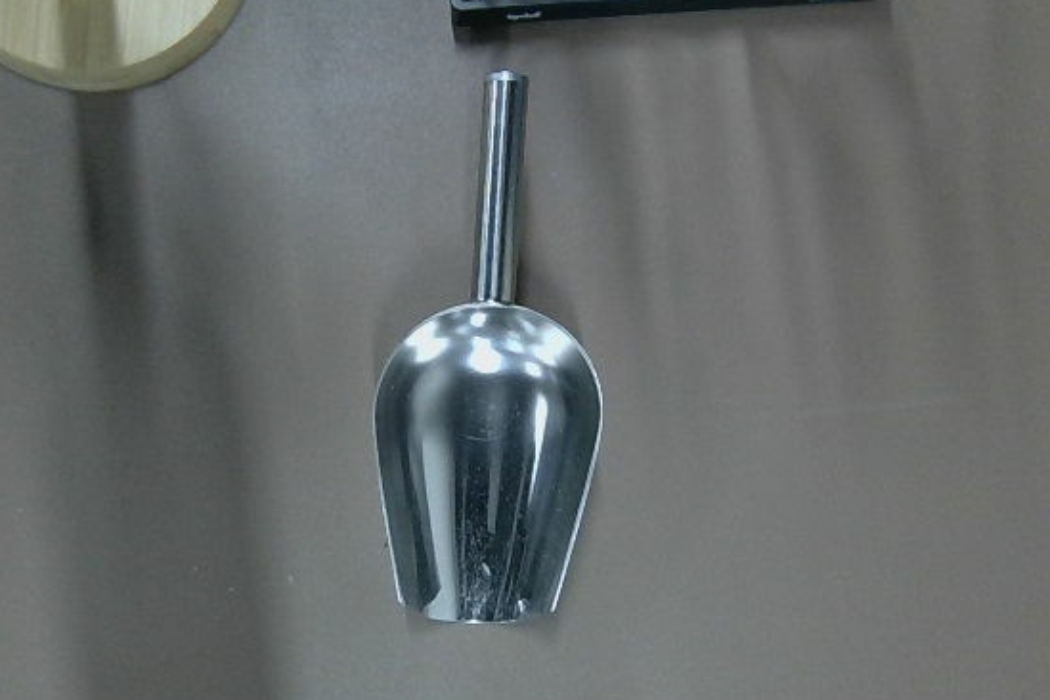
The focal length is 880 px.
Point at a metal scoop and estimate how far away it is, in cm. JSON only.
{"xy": [490, 396], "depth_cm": 37.6}
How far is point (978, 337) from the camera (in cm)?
42.5
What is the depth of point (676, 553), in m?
0.415
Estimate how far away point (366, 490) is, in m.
0.409
